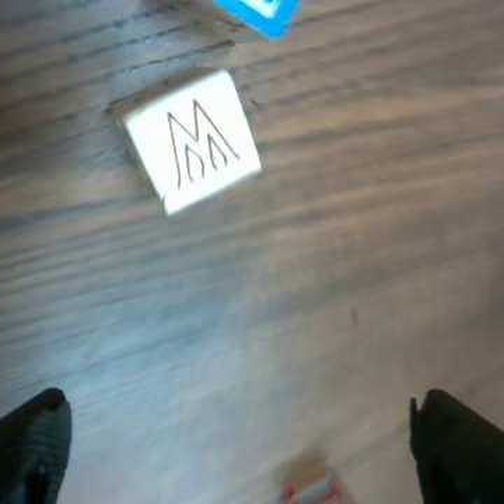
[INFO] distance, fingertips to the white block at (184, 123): 76 millimeters.
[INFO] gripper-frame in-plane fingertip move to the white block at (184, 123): Left: 14 millimeters and up: 49 millimeters.
